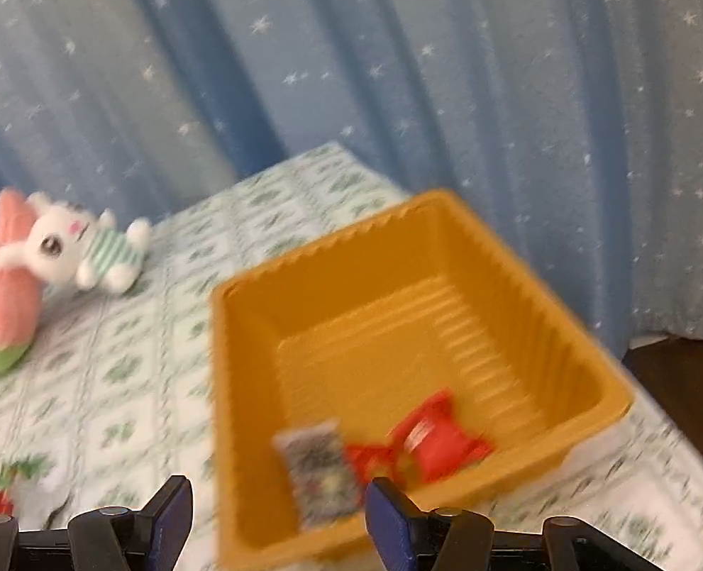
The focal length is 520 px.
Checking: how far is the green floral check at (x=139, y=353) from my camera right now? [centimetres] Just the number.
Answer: 49.9
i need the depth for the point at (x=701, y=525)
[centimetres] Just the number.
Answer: 20.8
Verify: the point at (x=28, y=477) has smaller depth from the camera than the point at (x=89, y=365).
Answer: yep
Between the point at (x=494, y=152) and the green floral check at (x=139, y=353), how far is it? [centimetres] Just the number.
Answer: 66.0
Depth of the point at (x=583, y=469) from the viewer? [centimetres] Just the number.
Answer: 26.2
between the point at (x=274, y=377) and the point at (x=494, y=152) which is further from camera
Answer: point at (x=494, y=152)
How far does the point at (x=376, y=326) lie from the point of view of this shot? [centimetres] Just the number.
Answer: 42.0
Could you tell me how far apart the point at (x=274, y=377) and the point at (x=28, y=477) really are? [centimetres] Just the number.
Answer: 25.9
